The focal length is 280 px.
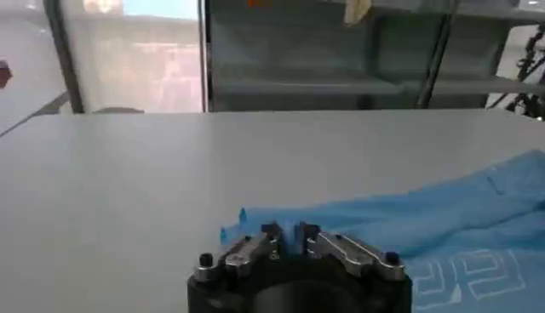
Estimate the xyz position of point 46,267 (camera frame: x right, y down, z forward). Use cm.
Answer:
(-19.0, 9.0, 23.3)

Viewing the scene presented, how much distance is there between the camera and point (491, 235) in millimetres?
297

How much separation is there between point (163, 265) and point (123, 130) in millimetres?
339

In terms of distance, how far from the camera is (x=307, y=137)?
1.735 feet

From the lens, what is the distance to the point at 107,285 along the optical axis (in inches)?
8.73

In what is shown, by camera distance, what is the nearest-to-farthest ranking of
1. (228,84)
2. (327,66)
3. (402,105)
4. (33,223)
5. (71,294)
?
(71,294)
(33,223)
(228,84)
(402,105)
(327,66)

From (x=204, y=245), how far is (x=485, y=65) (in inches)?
89.50

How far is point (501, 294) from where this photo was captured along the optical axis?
235 mm

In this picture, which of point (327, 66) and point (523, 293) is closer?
point (523, 293)

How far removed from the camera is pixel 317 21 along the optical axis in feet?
4.754

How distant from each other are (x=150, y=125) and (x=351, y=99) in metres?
1.365

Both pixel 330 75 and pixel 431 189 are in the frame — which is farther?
pixel 330 75

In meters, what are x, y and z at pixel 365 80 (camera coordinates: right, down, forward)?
(0.457, -0.394, 1.386)

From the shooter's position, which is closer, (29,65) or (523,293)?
(523,293)

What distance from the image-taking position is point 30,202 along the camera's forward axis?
1.004ft

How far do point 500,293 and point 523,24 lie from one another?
7.597 feet

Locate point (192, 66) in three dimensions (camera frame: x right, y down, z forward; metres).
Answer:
(-0.459, -0.527, 1.582)

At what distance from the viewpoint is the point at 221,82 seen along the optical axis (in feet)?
3.735

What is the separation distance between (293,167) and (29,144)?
0.406 m

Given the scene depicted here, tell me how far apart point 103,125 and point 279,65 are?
1.147 metres

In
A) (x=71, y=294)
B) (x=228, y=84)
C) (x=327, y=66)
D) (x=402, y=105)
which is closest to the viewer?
(x=71, y=294)

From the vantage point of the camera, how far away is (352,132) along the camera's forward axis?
568 mm

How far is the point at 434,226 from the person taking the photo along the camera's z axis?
0.981ft
